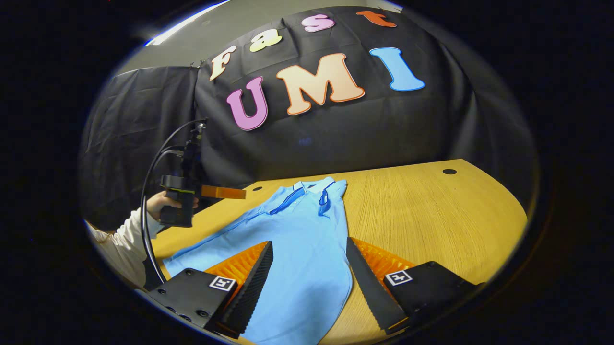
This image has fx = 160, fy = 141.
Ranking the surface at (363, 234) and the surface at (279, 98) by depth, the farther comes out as the surface at (279, 98).
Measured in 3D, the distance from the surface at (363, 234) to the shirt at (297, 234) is 13.9 cm.
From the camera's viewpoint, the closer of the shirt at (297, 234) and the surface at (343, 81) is the shirt at (297, 234).
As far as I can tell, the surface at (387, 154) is 57.5 cm from the camera.
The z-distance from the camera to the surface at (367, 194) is 40.8 cm.
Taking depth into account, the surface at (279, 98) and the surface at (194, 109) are 74.5 cm apart.
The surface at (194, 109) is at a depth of 80.8 cm.
